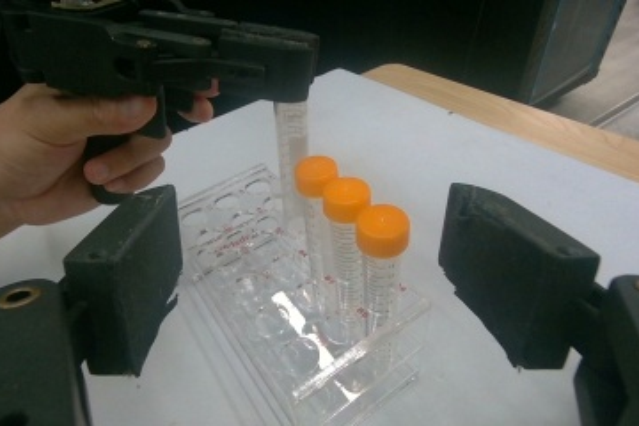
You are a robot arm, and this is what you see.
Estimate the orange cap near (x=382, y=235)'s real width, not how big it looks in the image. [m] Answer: 0.019
